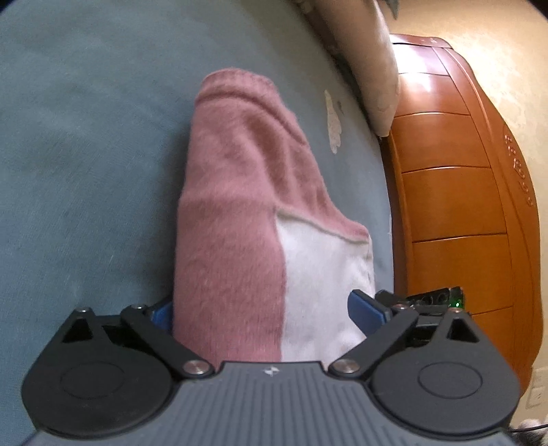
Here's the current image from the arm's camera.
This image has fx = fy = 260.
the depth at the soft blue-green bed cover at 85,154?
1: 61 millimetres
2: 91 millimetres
2
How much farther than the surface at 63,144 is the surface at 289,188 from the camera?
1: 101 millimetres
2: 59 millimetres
2
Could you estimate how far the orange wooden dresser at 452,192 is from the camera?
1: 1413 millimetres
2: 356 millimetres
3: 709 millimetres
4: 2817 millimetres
3
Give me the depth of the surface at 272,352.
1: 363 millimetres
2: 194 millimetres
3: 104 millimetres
3
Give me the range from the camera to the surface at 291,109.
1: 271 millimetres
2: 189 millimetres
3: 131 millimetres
1
